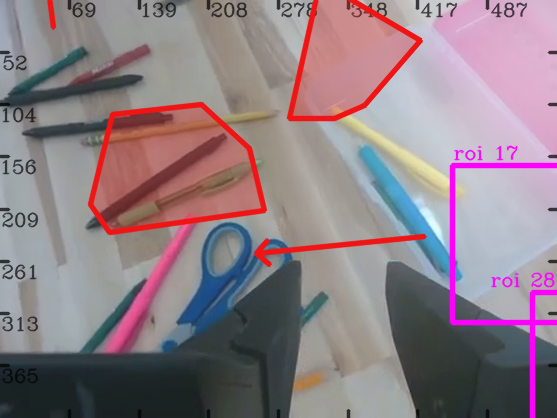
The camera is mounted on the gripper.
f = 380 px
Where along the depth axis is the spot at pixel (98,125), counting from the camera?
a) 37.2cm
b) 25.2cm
a) 37.2cm

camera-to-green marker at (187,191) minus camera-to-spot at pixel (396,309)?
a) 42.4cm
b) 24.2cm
b) 24.2cm

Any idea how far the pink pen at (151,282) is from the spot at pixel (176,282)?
2.0cm.

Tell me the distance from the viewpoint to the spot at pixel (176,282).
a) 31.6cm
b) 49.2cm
a) 31.6cm

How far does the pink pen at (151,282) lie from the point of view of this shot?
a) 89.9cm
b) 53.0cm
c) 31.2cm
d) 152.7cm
c) 31.2cm

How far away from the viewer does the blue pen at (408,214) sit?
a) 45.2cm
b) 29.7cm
b) 29.7cm

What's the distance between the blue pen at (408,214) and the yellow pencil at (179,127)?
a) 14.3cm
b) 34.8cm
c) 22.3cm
c) 22.3cm

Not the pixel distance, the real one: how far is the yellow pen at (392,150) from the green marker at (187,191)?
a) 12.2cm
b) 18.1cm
b) 18.1cm

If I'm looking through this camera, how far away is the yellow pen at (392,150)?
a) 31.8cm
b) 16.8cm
a) 31.8cm

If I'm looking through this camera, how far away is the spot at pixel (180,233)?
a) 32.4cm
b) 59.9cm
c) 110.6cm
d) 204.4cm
a) 32.4cm

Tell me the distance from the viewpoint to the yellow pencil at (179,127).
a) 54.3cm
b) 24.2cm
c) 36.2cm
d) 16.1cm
c) 36.2cm

